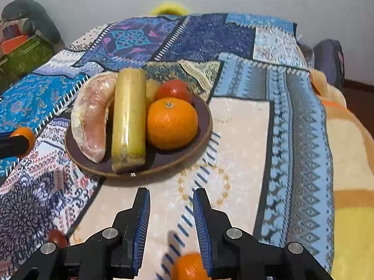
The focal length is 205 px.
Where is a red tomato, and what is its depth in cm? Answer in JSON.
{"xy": [175, 89], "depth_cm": 25.8}
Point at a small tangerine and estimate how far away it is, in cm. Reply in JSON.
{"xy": [191, 275], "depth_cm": 12.4}
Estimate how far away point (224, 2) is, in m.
1.002
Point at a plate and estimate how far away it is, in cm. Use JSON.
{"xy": [202, 138], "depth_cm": 22.5}
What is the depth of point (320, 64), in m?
0.947
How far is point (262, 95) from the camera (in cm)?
28.6
